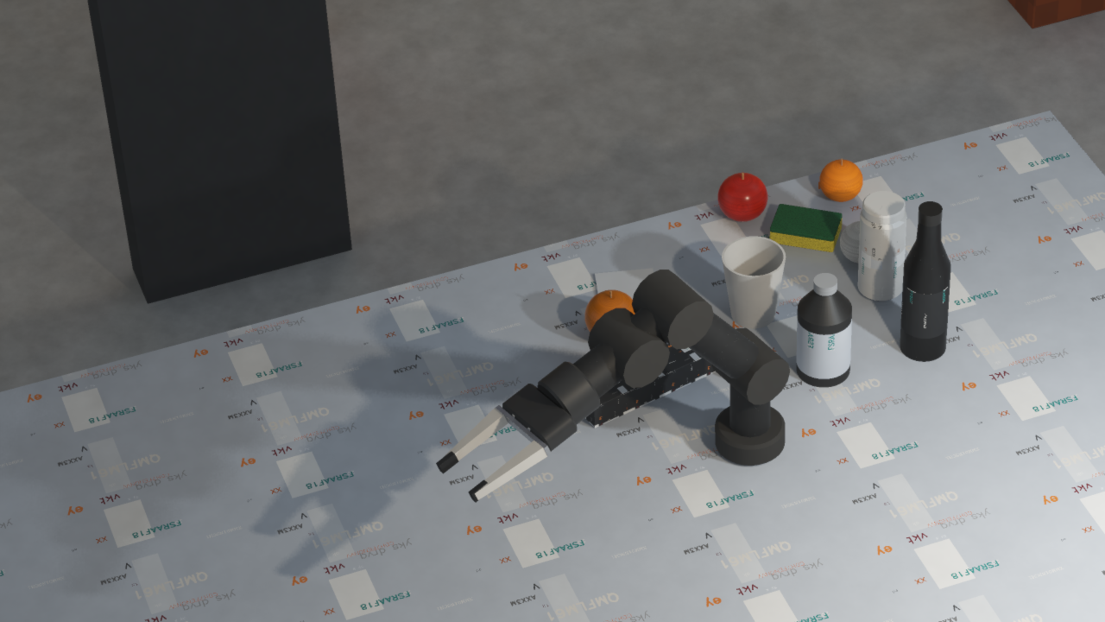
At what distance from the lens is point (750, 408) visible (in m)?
3.763

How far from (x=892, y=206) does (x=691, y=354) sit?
0.327 m

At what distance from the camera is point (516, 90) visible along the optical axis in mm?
5690

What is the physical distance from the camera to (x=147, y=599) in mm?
3673

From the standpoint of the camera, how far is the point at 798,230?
4.112 m

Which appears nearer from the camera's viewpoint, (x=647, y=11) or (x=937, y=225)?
(x=937, y=225)

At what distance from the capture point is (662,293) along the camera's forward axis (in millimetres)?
3579

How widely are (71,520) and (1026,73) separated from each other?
2.500m

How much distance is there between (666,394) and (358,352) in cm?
41.3

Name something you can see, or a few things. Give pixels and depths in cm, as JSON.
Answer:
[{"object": "sponge", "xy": [805, 227], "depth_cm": 411.5}, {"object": "jar", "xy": [881, 245], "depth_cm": 396.4}]

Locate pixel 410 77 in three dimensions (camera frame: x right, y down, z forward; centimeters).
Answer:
(-26.8, -44.0, 573.4)

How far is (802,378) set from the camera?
3920mm

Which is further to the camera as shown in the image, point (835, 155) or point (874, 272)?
point (835, 155)

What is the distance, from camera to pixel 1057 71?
18.601 feet

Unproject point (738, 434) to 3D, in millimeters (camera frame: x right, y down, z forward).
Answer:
(233, 154, 3799)

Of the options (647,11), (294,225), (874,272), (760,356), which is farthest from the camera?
(647,11)

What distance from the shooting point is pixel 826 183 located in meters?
4.167

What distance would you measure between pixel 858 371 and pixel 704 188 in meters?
1.550
